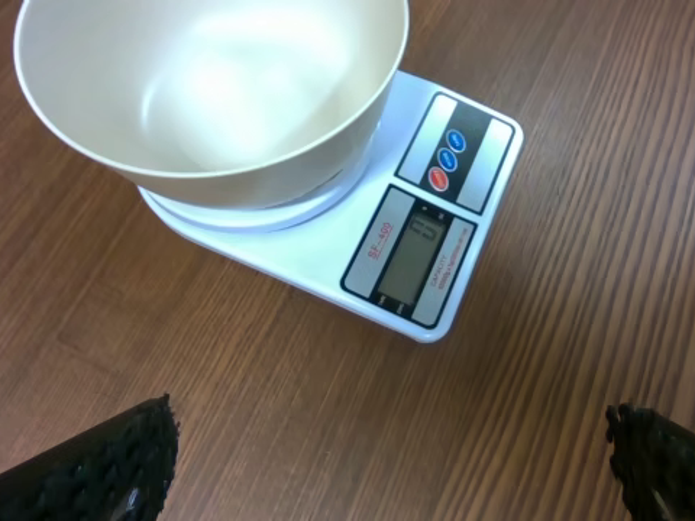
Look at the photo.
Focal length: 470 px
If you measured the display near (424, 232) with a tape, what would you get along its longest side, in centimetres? 5.1
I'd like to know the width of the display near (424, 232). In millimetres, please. 20
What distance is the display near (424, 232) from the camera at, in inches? 10.4
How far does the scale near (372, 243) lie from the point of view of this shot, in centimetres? 25.6
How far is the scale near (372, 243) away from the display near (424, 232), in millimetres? 30
